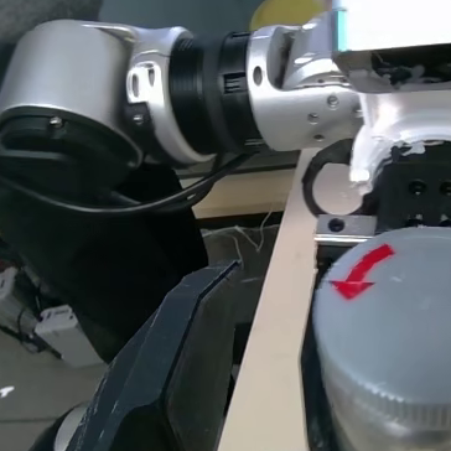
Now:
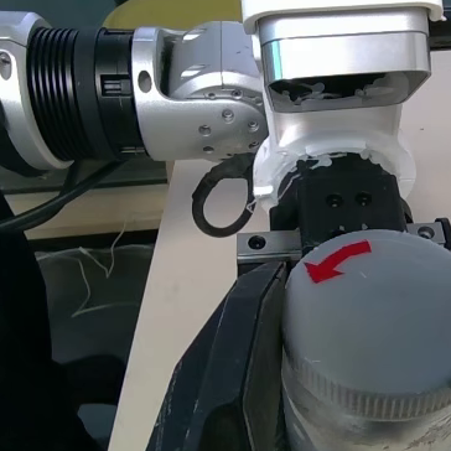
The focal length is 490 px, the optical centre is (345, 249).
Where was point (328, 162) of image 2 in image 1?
[421, 150]
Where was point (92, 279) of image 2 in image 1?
[245, 254]
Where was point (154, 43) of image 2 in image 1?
[268, 40]
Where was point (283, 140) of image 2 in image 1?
[378, 125]
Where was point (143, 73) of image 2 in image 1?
[256, 69]
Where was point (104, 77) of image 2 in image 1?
[226, 76]
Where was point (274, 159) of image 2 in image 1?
[369, 144]
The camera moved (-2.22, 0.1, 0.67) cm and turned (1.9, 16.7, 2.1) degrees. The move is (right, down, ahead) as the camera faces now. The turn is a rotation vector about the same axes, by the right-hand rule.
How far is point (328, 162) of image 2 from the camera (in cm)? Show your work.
Match in image 1: (421, 150)
Lens distortion: small
Without the rotation = (421, 150) rotated by (-1.9, -16.7, -2.1) degrees = (274, 167)
Parallax in x = 274 - 328 = -54 px
Pixels from centre = 274 - 345 = -71 px
Depth = (focal length * move right - pixels from centre * move ahead) / parallax = (490 * (-2.22) - (-71) * 0.67) / (-54) = (-1087.8 - (-47.57)) / (-54) = -1040.23 / (-54) = 19.3 cm
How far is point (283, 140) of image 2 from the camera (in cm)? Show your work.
Match in image 1: (378, 125)
Lens distortion: small
Without the rotation = (378, 125) rotated by (-1.9, -16.7, -2.1) degrees = (229, 141)
Parallax in x = 229 - 283 = -54 px
Pixels from centre = 229 - 345 = -116 px
Depth = (focal length * move right - pixels from centre * move ahead) / parallax = (490 * (-2.22) - (-116) * 0.67) / (-54) = (-1087.8 - (-77.72)) / (-54) = -1010.08 / (-54) = 18.7 cm
